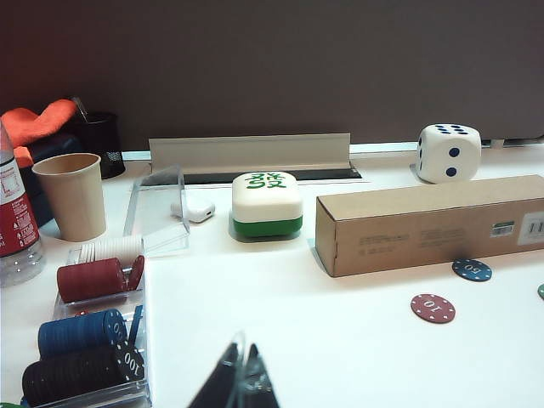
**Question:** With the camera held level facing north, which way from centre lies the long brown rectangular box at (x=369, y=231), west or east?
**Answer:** east

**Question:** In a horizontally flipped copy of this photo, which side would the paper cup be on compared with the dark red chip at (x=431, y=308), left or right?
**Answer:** right

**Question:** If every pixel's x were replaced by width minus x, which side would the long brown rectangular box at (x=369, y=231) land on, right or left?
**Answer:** left

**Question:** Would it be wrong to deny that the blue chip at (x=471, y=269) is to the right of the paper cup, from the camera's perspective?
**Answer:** yes

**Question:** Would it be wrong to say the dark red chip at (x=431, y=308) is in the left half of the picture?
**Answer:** yes

